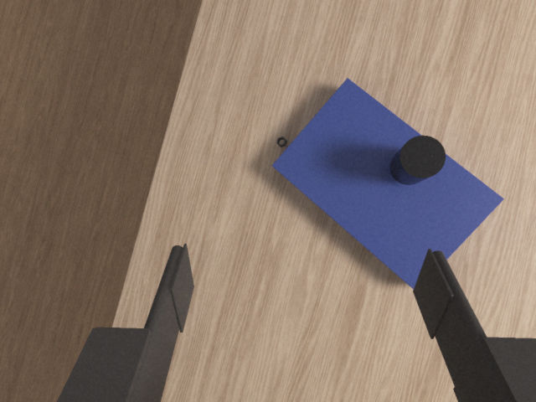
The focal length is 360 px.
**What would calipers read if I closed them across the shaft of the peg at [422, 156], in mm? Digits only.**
33

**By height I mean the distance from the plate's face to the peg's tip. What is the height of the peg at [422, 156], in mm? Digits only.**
55

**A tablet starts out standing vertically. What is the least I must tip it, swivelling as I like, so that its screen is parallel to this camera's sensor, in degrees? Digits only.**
79

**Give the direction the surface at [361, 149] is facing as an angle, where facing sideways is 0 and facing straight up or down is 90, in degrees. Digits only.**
90

